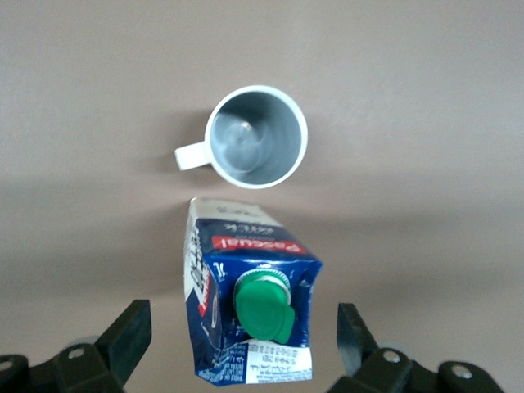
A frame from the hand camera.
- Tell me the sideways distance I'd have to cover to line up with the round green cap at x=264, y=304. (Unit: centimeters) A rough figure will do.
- right: 1 centimeter
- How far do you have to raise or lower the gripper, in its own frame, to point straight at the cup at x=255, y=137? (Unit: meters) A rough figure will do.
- up: 0.11 meters
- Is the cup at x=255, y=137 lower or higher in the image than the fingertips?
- higher
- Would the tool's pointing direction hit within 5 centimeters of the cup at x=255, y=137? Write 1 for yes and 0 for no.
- 0
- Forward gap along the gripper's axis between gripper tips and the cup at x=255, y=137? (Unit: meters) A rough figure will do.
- 0.20 meters
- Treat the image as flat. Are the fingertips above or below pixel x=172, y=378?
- above
